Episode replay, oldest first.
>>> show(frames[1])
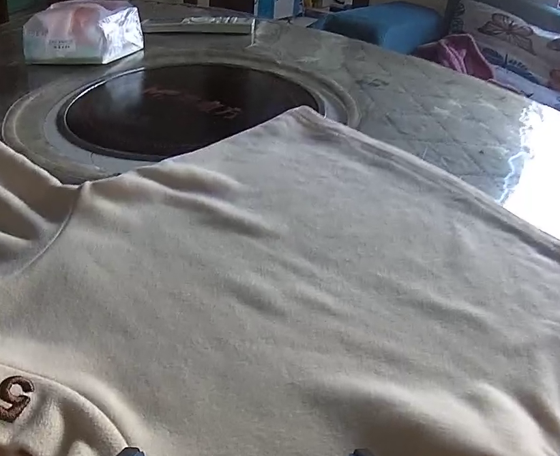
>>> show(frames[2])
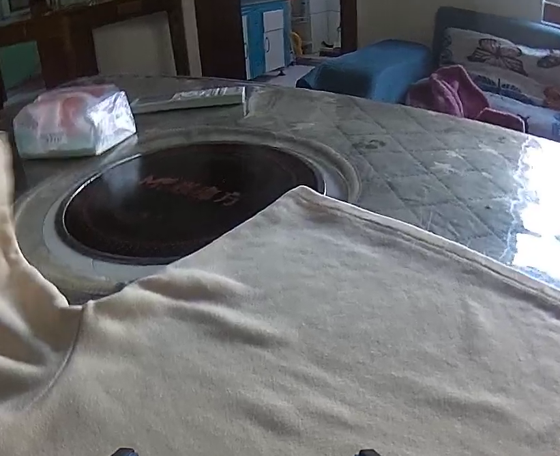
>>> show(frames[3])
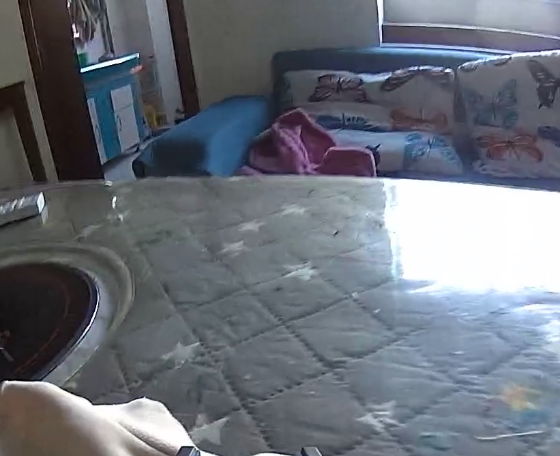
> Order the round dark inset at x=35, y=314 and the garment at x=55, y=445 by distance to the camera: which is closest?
The garment.
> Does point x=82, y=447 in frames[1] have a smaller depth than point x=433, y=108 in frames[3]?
Yes.
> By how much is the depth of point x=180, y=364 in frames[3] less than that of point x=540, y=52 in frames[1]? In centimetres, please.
125.5 centimetres.
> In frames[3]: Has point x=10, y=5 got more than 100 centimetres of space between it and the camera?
Yes.
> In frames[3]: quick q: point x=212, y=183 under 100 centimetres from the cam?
Yes.
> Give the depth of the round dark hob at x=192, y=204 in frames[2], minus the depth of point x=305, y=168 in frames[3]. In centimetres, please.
-100.8 centimetres.
